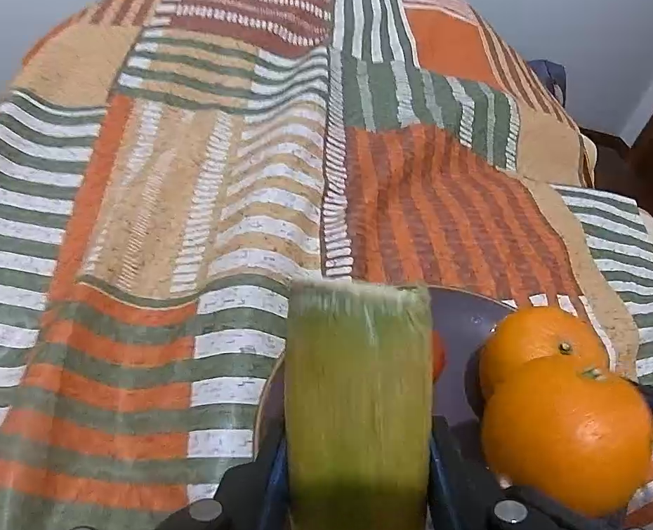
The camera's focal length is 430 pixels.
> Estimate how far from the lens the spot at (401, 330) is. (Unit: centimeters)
The spot at (401, 330) sits about 9 cm away.
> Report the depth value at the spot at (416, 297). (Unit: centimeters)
Around 9 cm.
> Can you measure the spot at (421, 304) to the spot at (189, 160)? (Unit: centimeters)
Best guess: 25 cm.
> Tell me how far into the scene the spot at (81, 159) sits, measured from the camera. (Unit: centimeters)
Roughly 28 cm from the viewpoint.
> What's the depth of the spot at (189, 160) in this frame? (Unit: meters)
The depth is 0.30 m.
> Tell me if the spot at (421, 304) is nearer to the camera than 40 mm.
No.
